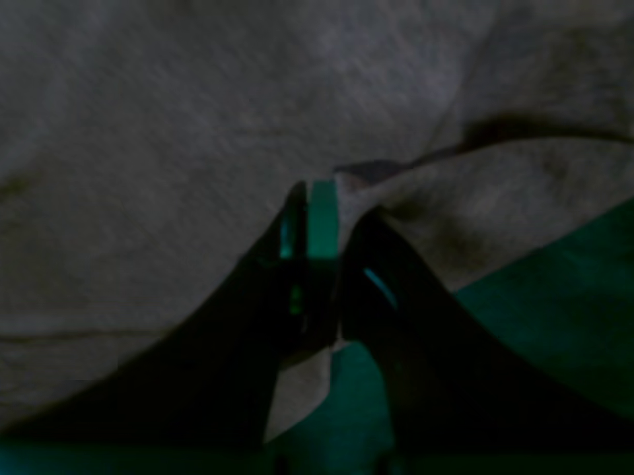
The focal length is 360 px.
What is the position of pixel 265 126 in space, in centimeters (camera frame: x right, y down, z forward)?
(-1.8, -3.9, 12.9)

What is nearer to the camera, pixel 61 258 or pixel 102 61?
pixel 102 61

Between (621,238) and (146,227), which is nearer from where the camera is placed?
(621,238)

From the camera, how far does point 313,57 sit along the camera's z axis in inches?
4.56

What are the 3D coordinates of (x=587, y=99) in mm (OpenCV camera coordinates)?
(76, -39, 99)

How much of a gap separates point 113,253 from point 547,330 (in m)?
0.191

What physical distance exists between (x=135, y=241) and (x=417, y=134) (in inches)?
5.13

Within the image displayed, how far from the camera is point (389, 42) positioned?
109 millimetres

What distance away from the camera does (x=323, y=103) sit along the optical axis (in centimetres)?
12.1

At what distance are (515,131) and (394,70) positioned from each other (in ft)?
0.135

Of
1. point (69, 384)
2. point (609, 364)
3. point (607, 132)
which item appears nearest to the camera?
point (607, 132)

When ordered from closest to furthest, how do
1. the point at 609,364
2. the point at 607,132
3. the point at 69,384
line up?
the point at 607,132 → the point at 609,364 → the point at 69,384

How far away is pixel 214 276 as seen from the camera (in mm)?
166

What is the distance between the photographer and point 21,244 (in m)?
0.185

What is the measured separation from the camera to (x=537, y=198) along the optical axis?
0.362 ft

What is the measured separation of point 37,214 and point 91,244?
28 millimetres

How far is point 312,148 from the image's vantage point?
0.421 feet

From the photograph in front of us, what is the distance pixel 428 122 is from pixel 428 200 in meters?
0.024

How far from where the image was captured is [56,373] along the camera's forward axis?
0.230 m

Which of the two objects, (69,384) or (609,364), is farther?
(69,384)

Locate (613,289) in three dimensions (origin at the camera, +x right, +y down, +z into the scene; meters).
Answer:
(0.106, 0.018, 0.124)

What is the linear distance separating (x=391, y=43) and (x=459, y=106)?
1.11 inches

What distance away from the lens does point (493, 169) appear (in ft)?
0.357
